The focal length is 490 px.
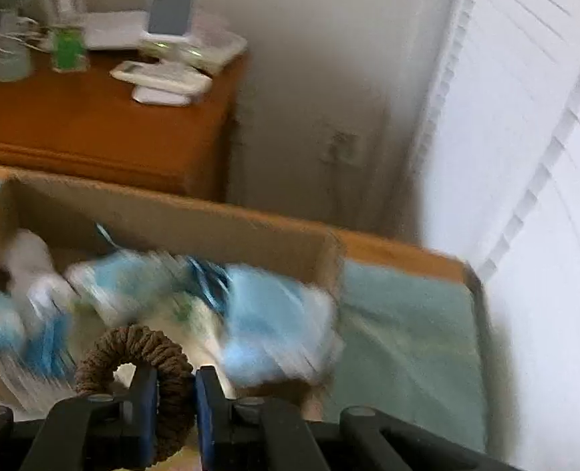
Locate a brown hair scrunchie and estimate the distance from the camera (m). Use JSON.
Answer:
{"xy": [127, 349], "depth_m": 0.127}

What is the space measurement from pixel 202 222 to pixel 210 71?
47.4 cm

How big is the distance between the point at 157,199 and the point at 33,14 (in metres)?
0.649

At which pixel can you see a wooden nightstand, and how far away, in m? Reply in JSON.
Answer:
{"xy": [87, 119], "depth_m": 0.592}

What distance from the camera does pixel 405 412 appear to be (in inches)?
11.96

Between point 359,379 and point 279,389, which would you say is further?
point 359,379

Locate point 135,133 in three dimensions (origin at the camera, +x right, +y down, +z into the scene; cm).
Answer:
(-18.5, -12.6, 58.3)

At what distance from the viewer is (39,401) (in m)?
0.231

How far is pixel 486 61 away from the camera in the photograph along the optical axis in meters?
0.594

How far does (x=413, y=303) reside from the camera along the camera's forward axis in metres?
0.377

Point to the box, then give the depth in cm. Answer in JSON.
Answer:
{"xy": [140, 216], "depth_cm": 31.6}

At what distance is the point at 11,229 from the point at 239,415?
0.287 meters

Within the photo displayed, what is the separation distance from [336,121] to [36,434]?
0.916m

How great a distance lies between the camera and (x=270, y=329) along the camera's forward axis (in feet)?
0.765

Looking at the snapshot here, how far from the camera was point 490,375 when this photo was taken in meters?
0.365

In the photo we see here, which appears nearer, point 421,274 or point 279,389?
point 279,389

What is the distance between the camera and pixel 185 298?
0.305 metres

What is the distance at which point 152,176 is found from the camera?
541mm

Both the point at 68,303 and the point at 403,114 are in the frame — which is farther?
the point at 403,114

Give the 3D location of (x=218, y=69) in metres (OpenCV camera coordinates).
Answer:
(-0.100, -0.253, 0.725)
